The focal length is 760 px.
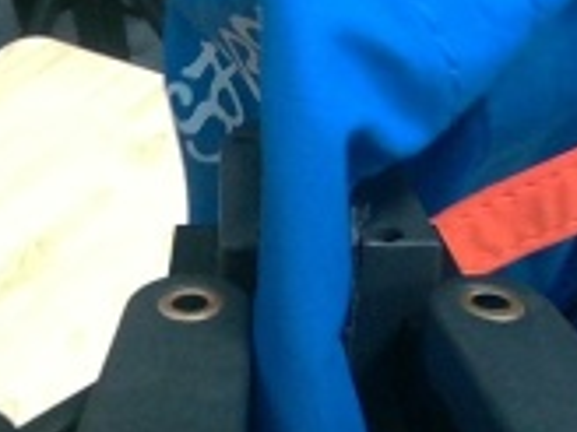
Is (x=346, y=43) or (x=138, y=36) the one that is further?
(x=138, y=36)

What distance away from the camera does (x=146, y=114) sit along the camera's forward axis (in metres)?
0.539

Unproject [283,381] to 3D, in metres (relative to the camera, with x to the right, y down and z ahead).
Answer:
(-0.001, 0.015, 0.072)

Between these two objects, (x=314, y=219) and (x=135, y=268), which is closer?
(x=314, y=219)

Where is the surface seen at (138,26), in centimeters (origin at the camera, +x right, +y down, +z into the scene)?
(-34.7, -43.9, 171.2)

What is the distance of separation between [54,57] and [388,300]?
0.567 m

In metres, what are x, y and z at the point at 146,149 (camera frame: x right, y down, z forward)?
(-0.098, -0.046, 0.511)

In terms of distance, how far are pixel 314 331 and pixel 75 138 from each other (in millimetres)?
475

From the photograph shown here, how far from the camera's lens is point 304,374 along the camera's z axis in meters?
0.072

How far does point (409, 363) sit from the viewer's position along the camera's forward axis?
8.2 cm

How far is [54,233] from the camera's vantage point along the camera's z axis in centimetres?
45.1

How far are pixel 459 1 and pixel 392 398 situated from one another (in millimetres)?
47

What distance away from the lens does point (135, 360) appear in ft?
0.219

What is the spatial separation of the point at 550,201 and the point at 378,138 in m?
0.037

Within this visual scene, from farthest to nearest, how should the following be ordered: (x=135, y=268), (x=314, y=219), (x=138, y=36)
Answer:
(x=138, y=36)
(x=135, y=268)
(x=314, y=219)

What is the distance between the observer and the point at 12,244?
0.444m

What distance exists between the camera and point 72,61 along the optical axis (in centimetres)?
59.0

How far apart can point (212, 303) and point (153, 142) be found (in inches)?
17.86

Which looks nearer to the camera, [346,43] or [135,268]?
[346,43]

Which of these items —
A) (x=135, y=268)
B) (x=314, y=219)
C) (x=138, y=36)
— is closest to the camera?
(x=314, y=219)

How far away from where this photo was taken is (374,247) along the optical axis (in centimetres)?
7.7

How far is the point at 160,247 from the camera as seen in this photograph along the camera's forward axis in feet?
1.455
